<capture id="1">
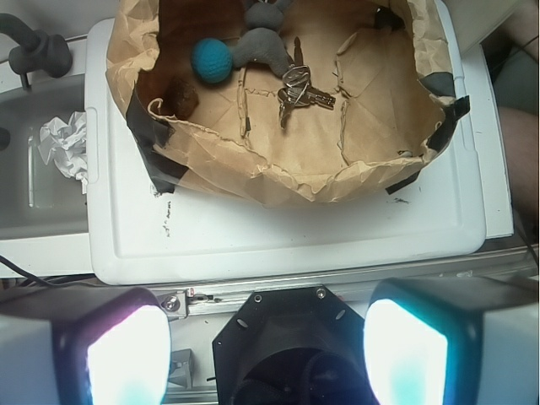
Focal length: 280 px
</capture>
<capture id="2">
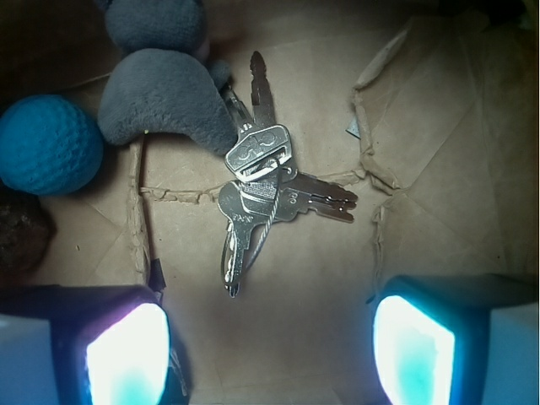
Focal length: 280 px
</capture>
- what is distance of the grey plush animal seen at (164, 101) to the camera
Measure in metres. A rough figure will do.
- 0.10m
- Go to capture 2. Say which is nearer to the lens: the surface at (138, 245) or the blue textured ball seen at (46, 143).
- The blue textured ball seen at (46, 143)
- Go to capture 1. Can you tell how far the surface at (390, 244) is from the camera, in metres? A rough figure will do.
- 0.28m
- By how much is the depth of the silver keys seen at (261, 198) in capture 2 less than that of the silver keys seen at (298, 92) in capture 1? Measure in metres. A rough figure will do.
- 0.16m
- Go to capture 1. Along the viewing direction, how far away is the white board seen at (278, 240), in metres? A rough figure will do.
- 0.28m
